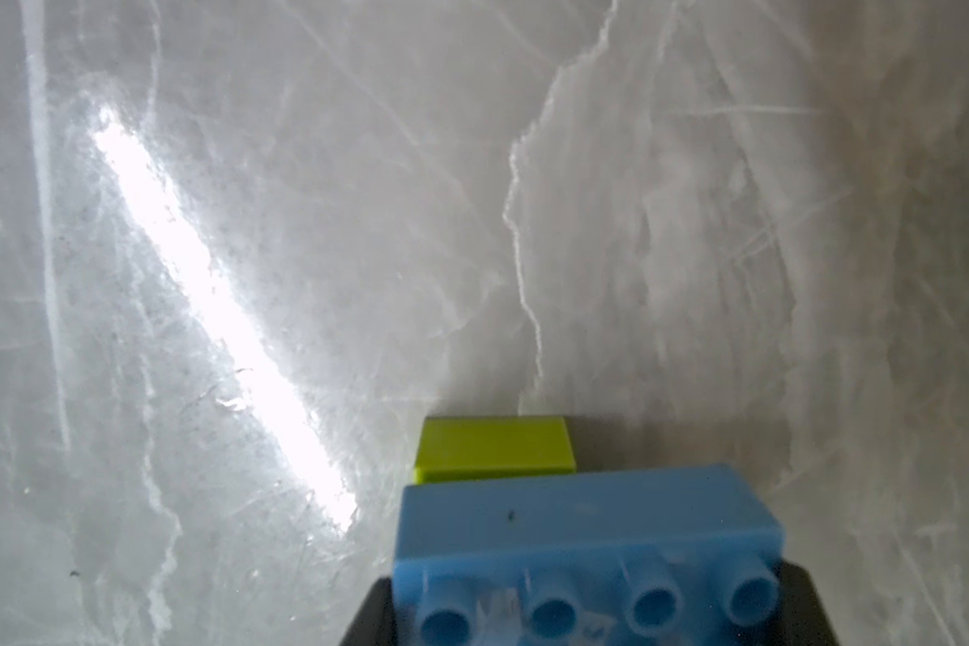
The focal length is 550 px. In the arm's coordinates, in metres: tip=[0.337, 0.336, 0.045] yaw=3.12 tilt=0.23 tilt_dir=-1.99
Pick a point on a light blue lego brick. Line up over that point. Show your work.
Light blue lego brick: pixel (587, 594)
Going straight down, the gripper lands at: (525, 611)
Offset right in the picture ≈ 0.009 m
Offset up in the picture ≈ 0.010 m
Picture right, in the arm's axes = (cos(yaw), sin(yaw)) = (cos(3.12), sin(3.12)) = (-1.000, 0.022)
Picture up, in the arm's axes = (-sin(yaw), cos(yaw)) = (-0.022, -1.000)
Move = offset right * picture right + offset up * picture up = 0.009 * (-1.000, 0.022) + 0.010 * (-0.022, -1.000) = (-0.009, -0.010) m
New position = tip + move = (0.337, 0.336) + (-0.009, -0.010) = (0.328, 0.326) m
Length of the move = sqrt((-0.009)^2 + (-0.010)^2) = 0.013 m
Already lined up (within 0.02 m)? 0.013 < 0.02, so yes
